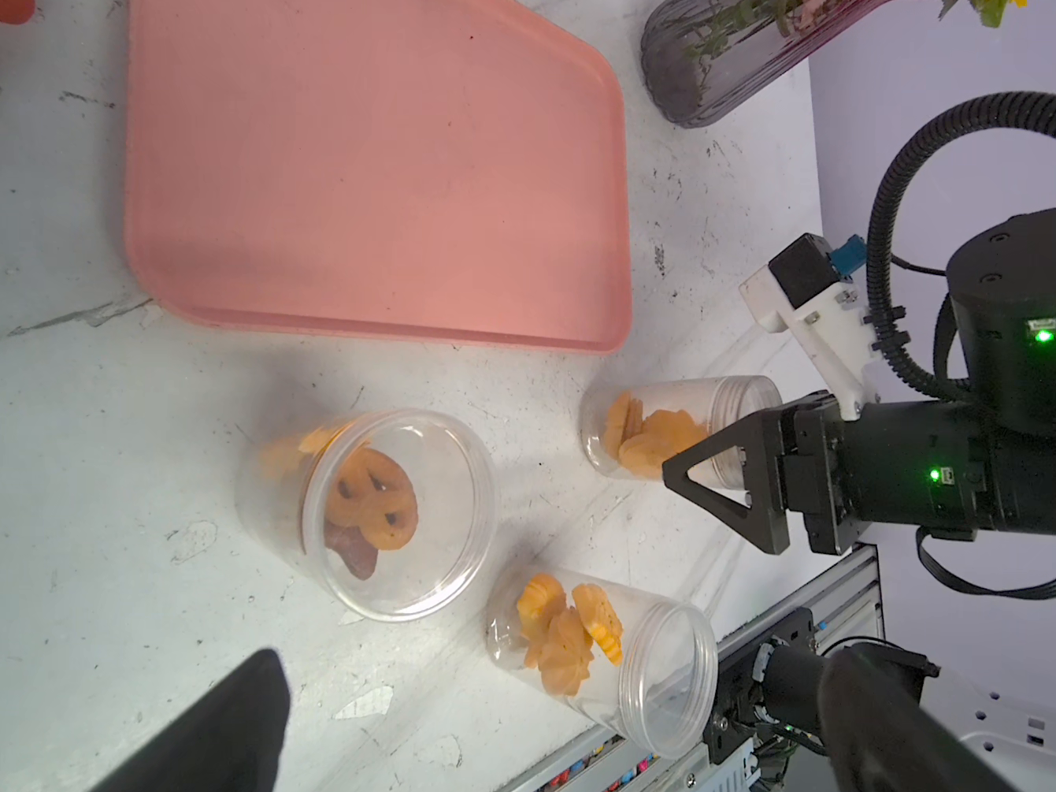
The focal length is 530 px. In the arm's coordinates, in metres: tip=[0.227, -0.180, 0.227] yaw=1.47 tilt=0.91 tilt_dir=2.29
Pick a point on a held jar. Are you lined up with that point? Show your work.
Held jar: pixel (668, 429)
Going straight down, the gripper lands at: (277, 549)
Error right in the image ≈ 0.214 m
Error up in the image ≈ 0.056 m
Image right, in the arm's axes = (cos(yaw), sin(yaw)) = (cos(1.47), sin(1.47)) = (0.101, 0.995)
Image up, in the arm's axes = (-sin(yaw), cos(yaw)) = (-0.995, 0.101)
Move = error right · image right + error up · image up = 0.214 · (0.101, 0.995) + 0.056 · (-0.995, 0.101) = (-0.034, 0.219) m
Goal = tip + move = (0.227, -0.180) + (-0.034, 0.219) = (0.193, 0.039) m
Distance to move = √((-0.034)² + 0.219²) = 0.222 m
Lined up (within 0.02 m)? 0.222 ≥ 0.02, so no
